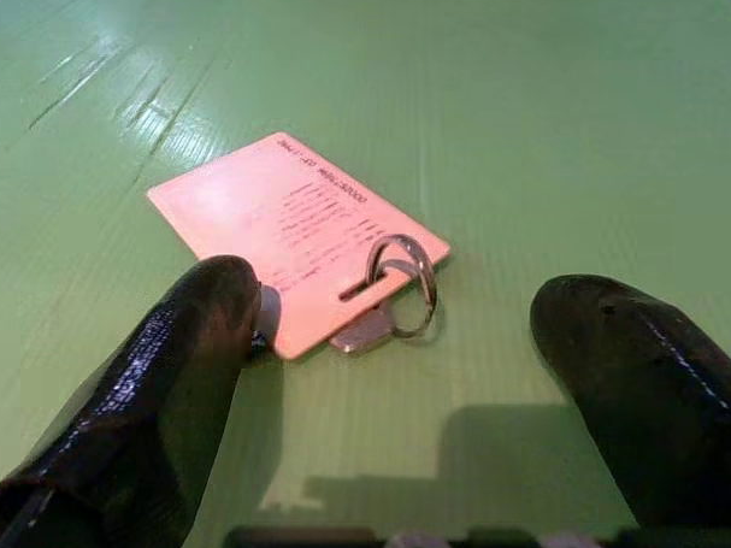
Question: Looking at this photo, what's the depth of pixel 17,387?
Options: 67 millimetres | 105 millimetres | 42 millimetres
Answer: 105 millimetres

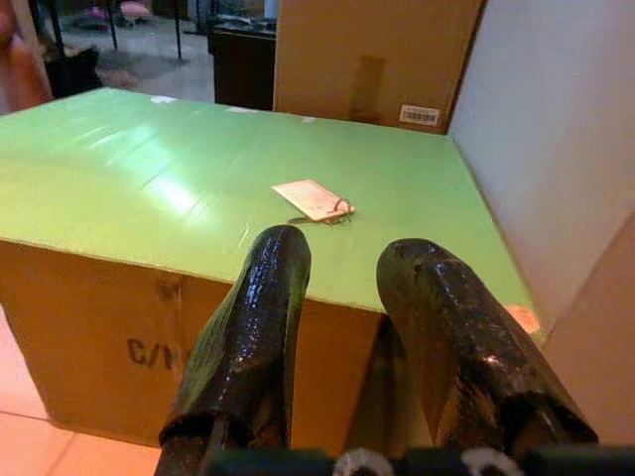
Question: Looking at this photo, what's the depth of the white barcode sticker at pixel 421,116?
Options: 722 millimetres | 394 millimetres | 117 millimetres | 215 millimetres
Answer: 722 millimetres

